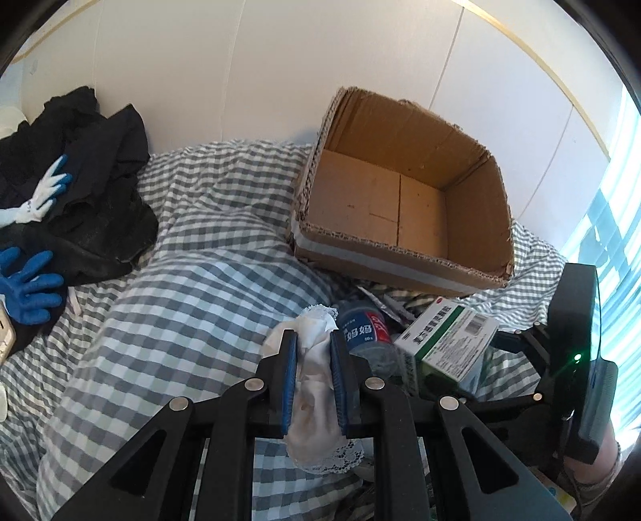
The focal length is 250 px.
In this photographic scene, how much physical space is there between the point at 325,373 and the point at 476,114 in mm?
533

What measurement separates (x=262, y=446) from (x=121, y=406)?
78 mm

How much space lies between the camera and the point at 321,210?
0.343m

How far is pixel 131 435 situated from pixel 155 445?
0.056 meters

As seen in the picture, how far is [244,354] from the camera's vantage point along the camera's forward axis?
15.3cm

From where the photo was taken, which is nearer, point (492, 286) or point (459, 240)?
point (492, 286)

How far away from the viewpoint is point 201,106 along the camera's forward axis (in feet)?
1.199

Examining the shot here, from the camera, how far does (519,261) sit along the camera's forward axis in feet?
1.325

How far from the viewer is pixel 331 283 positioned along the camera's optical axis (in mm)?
293

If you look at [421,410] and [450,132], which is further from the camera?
[450,132]

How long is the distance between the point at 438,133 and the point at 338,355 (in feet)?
1.114

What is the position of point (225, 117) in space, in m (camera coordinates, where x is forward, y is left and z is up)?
(0.388, 0.167, 0.296)

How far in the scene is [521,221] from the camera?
0.486m

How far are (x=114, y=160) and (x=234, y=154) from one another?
0.683 feet

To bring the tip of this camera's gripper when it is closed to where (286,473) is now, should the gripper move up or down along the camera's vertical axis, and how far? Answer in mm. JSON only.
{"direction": "down", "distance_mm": 82}

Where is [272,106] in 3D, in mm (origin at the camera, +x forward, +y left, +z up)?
(375, 73, 302)

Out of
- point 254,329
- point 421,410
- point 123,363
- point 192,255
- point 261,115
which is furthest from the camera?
point 261,115

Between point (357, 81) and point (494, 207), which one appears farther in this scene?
point (357, 81)

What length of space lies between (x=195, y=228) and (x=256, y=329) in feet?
0.538

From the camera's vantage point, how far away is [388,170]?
1.257ft

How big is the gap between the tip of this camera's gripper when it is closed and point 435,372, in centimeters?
11.0

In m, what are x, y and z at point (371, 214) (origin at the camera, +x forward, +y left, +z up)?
(0.359, -0.089, 0.085)

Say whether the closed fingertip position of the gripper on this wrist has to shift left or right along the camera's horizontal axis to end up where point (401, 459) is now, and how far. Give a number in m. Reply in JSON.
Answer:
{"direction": "right", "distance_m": 0.021}

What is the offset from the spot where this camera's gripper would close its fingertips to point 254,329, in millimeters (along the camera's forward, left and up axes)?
(44, 42, -8)

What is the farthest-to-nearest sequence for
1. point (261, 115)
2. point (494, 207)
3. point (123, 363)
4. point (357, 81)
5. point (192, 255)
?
point (261, 115) > point (357, 81) > point (494, 207) > point (192, 255) > point (123, 363)

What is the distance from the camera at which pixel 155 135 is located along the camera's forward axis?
40.2 cm

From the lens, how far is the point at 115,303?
145mm
